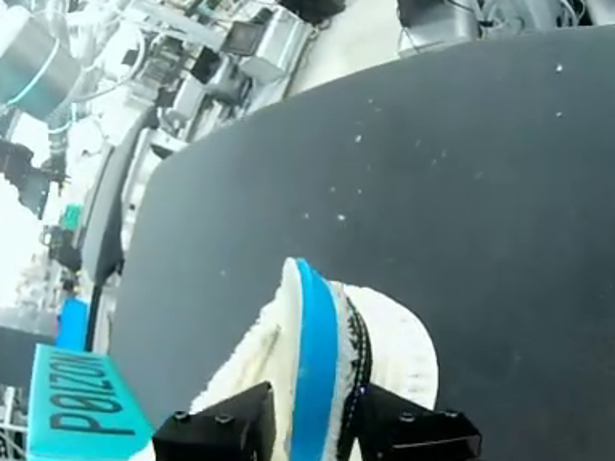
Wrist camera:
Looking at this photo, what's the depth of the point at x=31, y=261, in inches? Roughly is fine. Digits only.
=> 149
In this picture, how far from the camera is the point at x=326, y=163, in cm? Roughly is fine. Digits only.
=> 22
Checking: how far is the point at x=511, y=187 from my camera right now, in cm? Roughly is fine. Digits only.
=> 13
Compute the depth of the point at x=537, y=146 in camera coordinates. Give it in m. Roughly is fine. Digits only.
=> 0.12
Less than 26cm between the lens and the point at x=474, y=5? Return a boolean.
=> False
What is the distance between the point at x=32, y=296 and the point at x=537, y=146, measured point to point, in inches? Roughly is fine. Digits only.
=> 227
